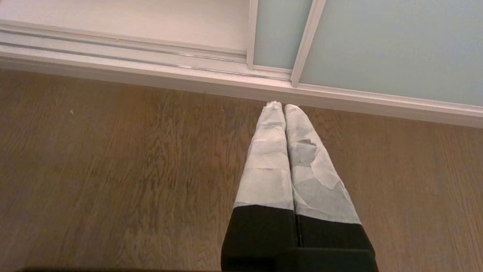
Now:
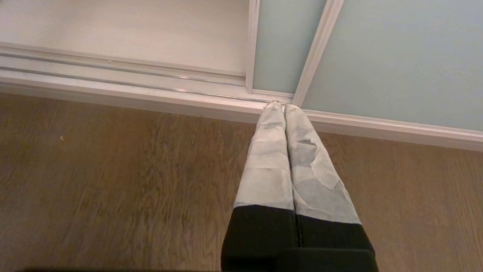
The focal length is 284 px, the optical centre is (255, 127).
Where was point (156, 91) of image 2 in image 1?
[162, 67]
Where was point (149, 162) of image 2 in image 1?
[155, 134]
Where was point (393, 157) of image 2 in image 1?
[387, 132]
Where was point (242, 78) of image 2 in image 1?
[244, 56]
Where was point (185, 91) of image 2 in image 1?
[190, 67]
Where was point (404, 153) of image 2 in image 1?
[398, 128]
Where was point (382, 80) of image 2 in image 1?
[374, 51]
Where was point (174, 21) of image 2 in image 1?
[179, 3]
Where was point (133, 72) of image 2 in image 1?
[140, 49]
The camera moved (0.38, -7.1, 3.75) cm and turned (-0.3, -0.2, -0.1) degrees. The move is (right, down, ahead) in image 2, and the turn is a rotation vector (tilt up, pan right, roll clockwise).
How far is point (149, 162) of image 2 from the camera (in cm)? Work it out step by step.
In image 1: (155, 134)
Lens distortion: small
With the camera's turn undone = (155, 134) rotated by (0.3, 0.2, 0.1) degrees = (156, 132)
Shift in y = 132 - 162 = -30 px
Pixels from centre = 132 - 127 = 5 px
Depth = (focal length * move down - pixels from centre * move ahead) / shift = (284 * (-7.1) - 5 * 3.75) / (-30) = (-2016.4 - 18.75) / (-30) = -2035.15 / (-30) = 67.8 cm
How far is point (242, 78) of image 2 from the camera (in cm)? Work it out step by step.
In image 1: (244, 56)
Lens distortion: small
With the camera's turn undone = (244, 56) rotated by (0.3, 0.2, 0.1) degrees = (245, 54)
Shift in y = 54 - 78 = -24 px
Pixels from centre = 54 - 127 = -73 px
Depth = (focal length * move down - pixels from centre * move ahead) / shift = (284 * (-7.1) - (-73) * 3.75) / (-24) = (-2016.4 - (-273.75)) / (-24) = -1742.65 / (-24) = 72.6 cm
